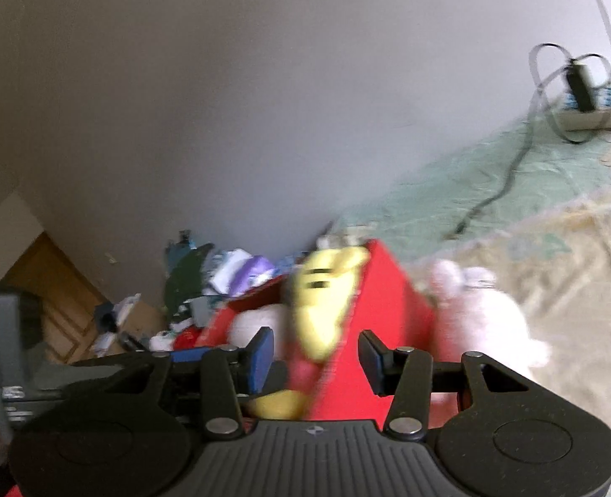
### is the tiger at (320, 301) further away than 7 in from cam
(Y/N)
Y.

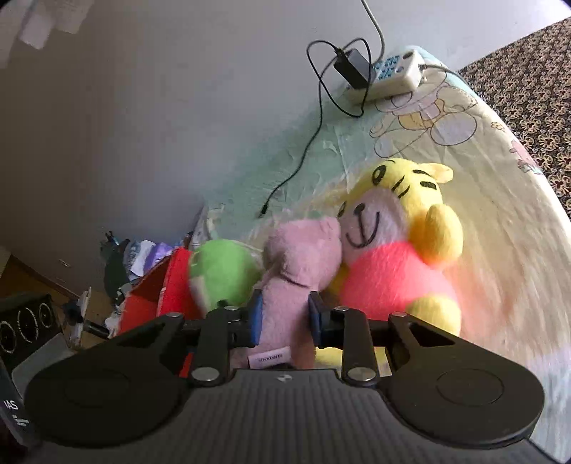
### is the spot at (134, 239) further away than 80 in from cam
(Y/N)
N.

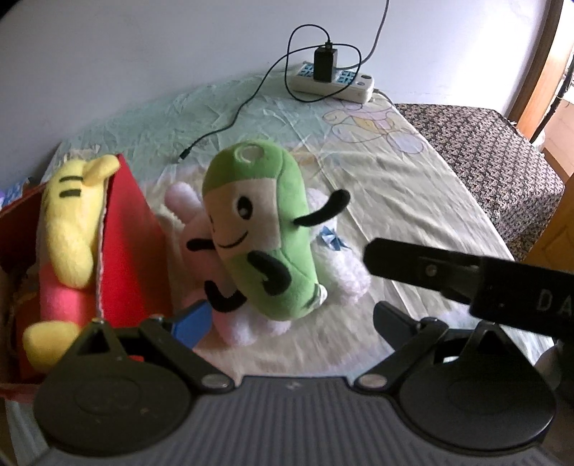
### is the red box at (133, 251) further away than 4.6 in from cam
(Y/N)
Y.

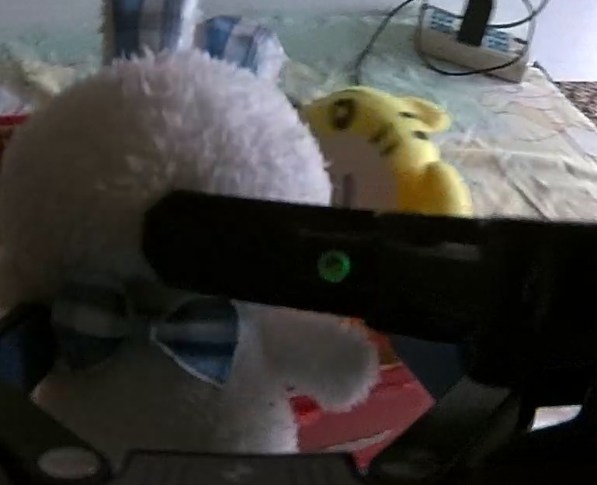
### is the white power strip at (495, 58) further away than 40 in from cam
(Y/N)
N.

